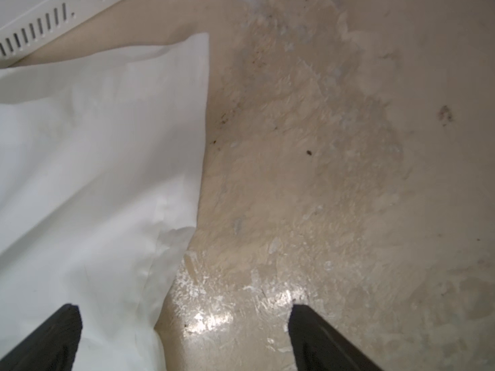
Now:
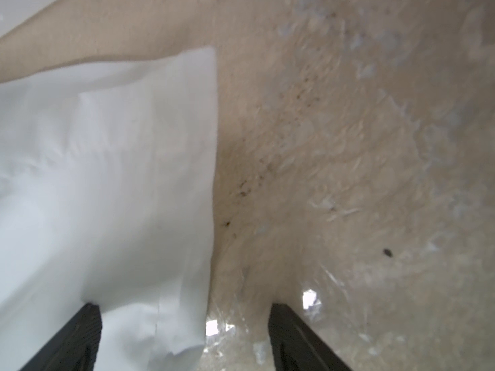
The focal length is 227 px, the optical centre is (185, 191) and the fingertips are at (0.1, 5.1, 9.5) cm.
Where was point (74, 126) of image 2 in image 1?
[122, 83]
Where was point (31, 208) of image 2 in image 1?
[94, 130]
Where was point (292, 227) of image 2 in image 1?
[253, 141]
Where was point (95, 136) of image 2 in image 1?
[135, 87]
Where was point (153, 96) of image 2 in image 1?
[171, 64]
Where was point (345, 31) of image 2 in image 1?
[277, 25]
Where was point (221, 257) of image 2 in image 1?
[210, 164]
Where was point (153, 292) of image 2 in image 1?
[164, 186]
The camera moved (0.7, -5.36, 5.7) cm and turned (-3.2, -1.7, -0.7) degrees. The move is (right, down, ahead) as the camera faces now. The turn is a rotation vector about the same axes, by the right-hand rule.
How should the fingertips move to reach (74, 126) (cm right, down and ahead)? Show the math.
Same point in image 1: (122, 83)
Lens distortion: small, but non-square pixels can throw off triangulation
Estimated depth ≈ 9.2 cm
Right of the camera = (x − centre x) × depth / focal length = (74 − 185) × 9.2 / 227 = -4.5 cm
Down from the camera = (y − centre y) × depth / focal length = (126 − 191) × 9.2 / 227 = -2.6 cm
Offset = (right, down, depth) − fingertips = (-4.5, -2.6, 9.2) − (0.1, 5.1, 9.5) = (-4.6, -7.7, -0.3) cm
Between the fingers? no
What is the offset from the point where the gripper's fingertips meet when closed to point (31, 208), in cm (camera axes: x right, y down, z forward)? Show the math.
Same point in image 1: (94, 130)
Lens distortion: small
With the camera's turn undone = (94, 130) rotated by (3.2, 1.7, 0.7) degrees = (101, 116)
Parallax in y = 116 − 208 = -92 px
Pixels from centre = 116 − 191 = -75 px
Depth = (focal length × move down − pixels from centre × move ahead) / parallax = (227 × (-5.36) − (-75) × 5.7) / (-92) = (-1216.72 − (-427.5)) / (-92) = -789.22 / (-92) = 8.6 cm
Right of the camera = (x − centre x) × depth / focal length = (31 − 185) × 8.6 / 227 = -5.8 cm
Down from the camera = (y − centre y) × depth / focal length = (208 − 191) × 8.6 / 227 = 0.6 cm
Offset = (right, down, depth) − fingertips = (-5.8, 0.6, 8.6) − (0.1, 5.1, 9.5) = (-5.9, -4.5, -0.9) cm
Between the fingers? no
